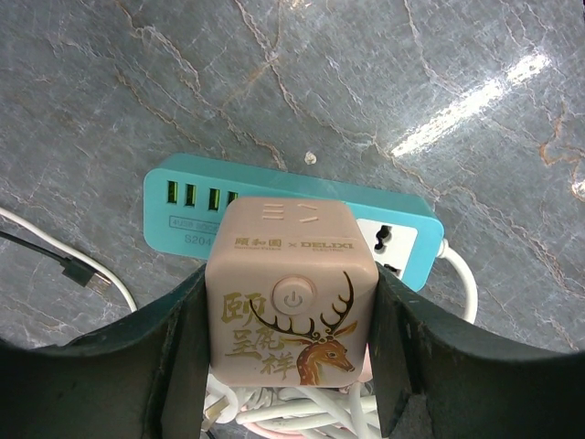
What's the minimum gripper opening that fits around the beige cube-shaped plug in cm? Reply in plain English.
The width across the beige cube-shaped plug works out to 5.2 cm.
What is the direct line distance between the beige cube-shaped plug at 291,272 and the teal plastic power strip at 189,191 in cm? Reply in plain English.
The segment joining the beige cube-shaped plug at 291,272 and the teal plastic power strip at 189,191 has a length of 9.9 cm.
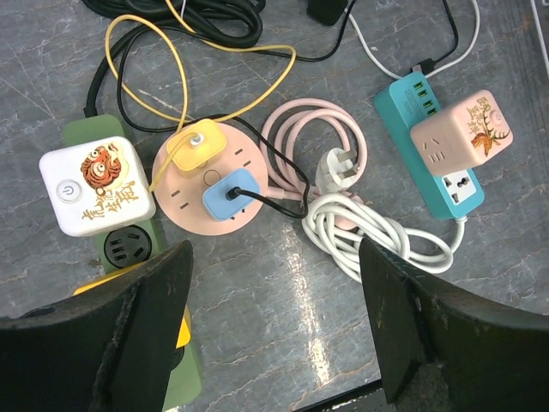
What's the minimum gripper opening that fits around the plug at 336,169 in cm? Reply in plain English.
The width across the plug at 336,169 works out to 3.4 cm.
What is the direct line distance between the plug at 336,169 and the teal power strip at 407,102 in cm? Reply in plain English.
The segment joining the plug at 336,169 and the teal power strip at 407,102 has a length of 13.2 cm.
